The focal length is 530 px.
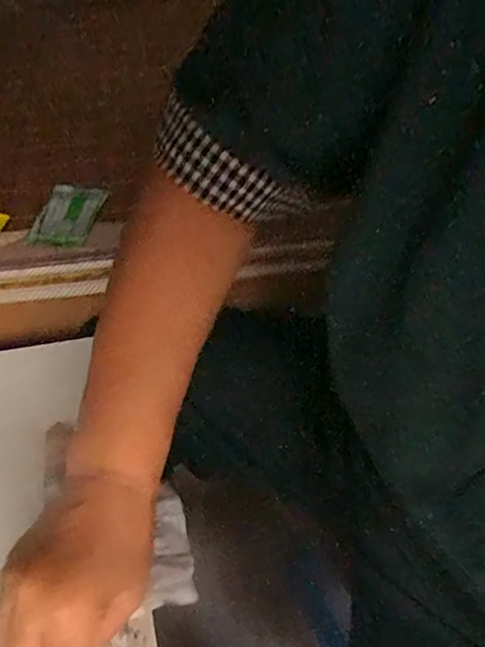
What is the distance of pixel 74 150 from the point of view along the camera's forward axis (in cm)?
70.1

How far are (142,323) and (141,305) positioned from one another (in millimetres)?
10

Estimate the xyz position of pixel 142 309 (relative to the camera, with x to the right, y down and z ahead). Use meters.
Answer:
(-0.057, -0.007, 0.303)

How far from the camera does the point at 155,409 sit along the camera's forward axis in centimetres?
29.4

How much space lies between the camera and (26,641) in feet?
0.736

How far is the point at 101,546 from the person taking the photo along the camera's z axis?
0.811ft

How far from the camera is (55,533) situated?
253 millimetres

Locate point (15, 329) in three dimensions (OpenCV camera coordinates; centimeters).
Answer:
(-26.1, 0.7, 59.3)

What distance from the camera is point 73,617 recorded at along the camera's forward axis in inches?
8.68

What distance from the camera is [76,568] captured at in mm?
234

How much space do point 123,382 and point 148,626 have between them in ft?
0.495

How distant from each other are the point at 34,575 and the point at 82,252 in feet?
1.301

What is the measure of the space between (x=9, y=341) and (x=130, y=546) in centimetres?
41.4

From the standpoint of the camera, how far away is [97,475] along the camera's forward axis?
274 mm

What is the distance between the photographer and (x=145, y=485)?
277mm

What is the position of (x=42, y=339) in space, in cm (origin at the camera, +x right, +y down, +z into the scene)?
(-23.4, 1.9, 60.5)

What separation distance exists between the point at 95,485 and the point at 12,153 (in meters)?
0.527
